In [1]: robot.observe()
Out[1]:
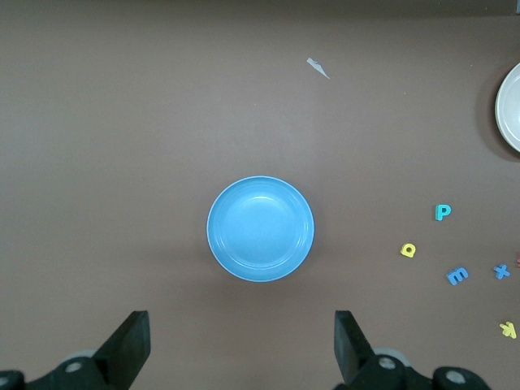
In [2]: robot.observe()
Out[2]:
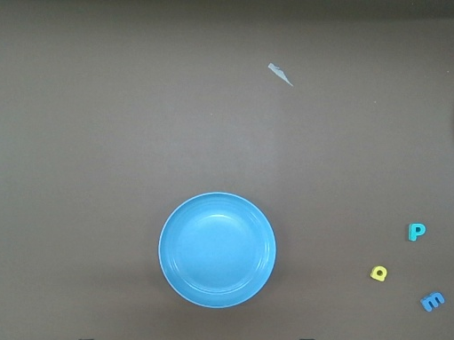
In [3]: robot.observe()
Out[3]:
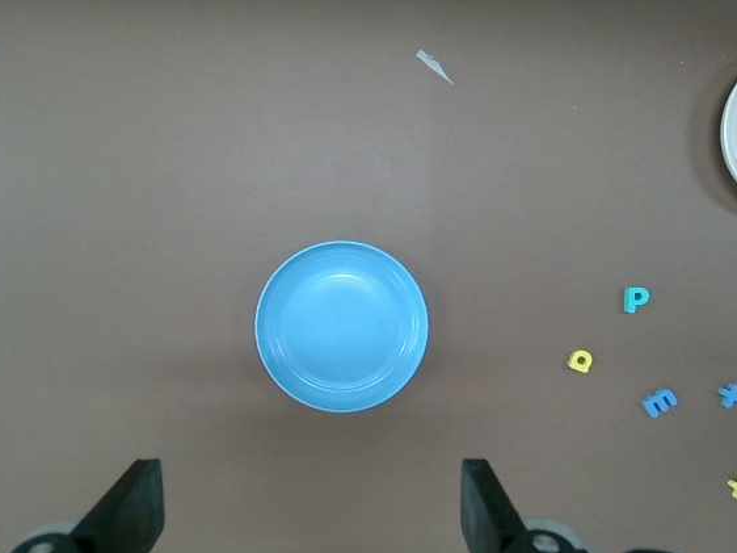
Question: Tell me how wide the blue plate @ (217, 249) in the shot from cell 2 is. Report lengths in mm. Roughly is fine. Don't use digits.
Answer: One hundred ninety-seven millimetres.

